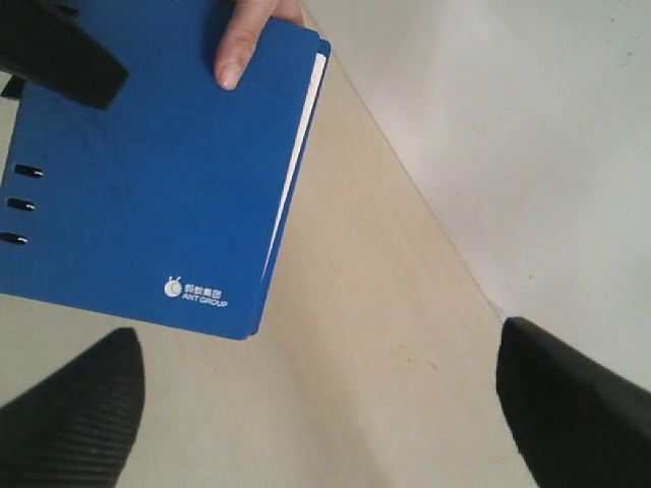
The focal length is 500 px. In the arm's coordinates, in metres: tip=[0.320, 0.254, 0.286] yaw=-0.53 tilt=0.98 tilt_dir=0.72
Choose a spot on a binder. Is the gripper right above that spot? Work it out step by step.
Binder: pixel (145, 205)
Where the gripper would land: (124, 471)
Offset right in the image: about -0.041 m (as if seen from straight overhead; perspective puts the point's pixel right of the landing spot)
Offset up in the image: about 0.077 m
Image right, in the arm's axes = (cos(yaw), sin(yaw)) = (cos(-0.53), sin(-0.53)) = (0.863, -0.506)
Image up, in the arm's axes = (-sin(yaw), cos(yaw)) = (0.506, 0.863)
Move = offset right * image right + offset up * image up = -0.041 * (0.863, -0.506) + 0.077 * (0.506, 0.863) = (0.004, 0.087) m
Target = tip + move = (0.320, 0.254) + (0.004, 0.087) = (0.324, 0.341) m
Length of the move = sqrt(0.004^2 + 0.087^2) = 0.087 m
Lined up (within 0.02 m)? 0.087 >= 0.02, so no
